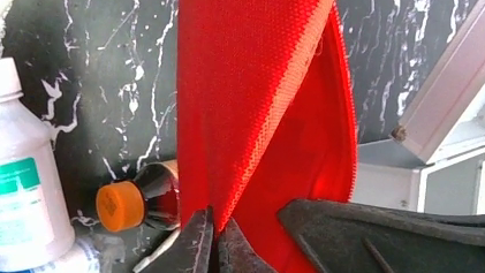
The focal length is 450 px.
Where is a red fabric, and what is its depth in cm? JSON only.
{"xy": [267, 127], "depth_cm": 12.0}
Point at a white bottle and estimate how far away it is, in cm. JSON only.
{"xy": [1, 144], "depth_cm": 20.2}
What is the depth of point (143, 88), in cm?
30.4
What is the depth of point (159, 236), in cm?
33.1
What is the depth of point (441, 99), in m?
0.356
